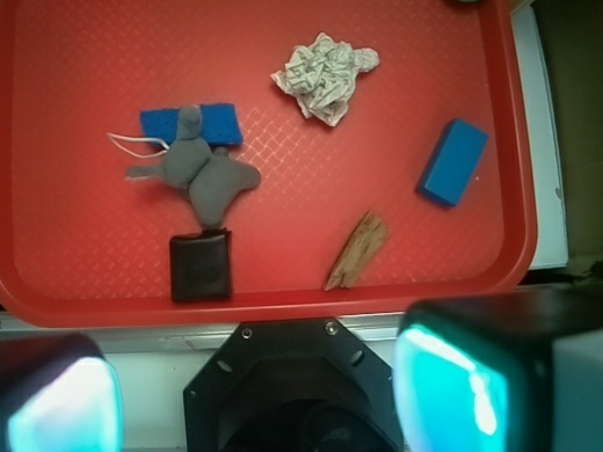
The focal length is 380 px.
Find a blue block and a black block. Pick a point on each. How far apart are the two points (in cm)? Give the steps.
Blue block: pixel (452, 161), depth ≈ 27.5 cm
Black block: pixel (200, 267), depth ≈ 26.2 cm
Gap across the image ≈ 19.7 cm
Depth gap = 27.5 − 26.2 = 1.3 cm
Straight-line distance = √(gap across the image² + depth gap²) = √(19.7² + 1.3²) = 19.7 cm
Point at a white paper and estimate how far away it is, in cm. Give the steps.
Position in the image: (324, 74)
Opposite edges: (300, 107), (343, 42)
Span in the image = √((343 − 300)² + (107 − 42)²) = 78 px
Physical span ≈ 5.6 cm
Depth = focal length × physical span / span in the image = 380 × 5.6 / 78 = 27.3 cm
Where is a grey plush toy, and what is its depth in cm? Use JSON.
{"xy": [200, 175], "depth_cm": 25.7}
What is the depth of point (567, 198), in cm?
28.6
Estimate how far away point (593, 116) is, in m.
0.257
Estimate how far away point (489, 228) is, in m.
0.283
